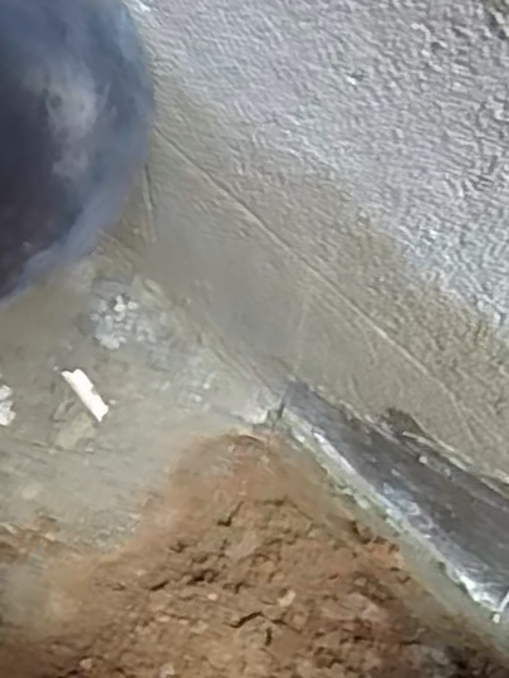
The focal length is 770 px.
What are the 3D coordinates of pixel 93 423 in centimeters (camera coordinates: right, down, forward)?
(-11.7, 6.1, 55.9)

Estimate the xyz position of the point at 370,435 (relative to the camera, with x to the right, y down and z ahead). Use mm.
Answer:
(65, 55, 436)

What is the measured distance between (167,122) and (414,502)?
26.7 centimetres

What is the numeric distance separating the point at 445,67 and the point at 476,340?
0.367 ft

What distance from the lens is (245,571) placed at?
69.2 cm

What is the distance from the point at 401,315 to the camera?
0.302 metres

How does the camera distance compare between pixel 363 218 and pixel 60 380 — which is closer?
pixel 363 218

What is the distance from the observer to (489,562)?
0.442m

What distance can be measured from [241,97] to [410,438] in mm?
199

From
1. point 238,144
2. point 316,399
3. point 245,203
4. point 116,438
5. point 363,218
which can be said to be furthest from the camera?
point 116,438

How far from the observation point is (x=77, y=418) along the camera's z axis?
21.96 inches

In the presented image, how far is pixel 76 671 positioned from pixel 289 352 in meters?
0.350

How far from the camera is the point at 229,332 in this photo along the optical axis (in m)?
0.498

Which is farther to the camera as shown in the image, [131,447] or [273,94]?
[131,447]

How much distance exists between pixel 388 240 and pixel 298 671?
20.70 inches

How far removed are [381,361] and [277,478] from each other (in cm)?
36.2

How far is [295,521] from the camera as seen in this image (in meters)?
0.711

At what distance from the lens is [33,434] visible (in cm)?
56.5

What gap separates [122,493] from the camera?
0.581 meters

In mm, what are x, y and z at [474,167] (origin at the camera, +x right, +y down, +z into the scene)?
(59, -46, 205)

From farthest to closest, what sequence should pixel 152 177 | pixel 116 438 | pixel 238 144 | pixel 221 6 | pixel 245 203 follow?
pixel 116 438 → pixel 152 177 → pixel 245 203 → pixel 238 144 → pixel 221 6

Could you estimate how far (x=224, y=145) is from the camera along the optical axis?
1.017 ft
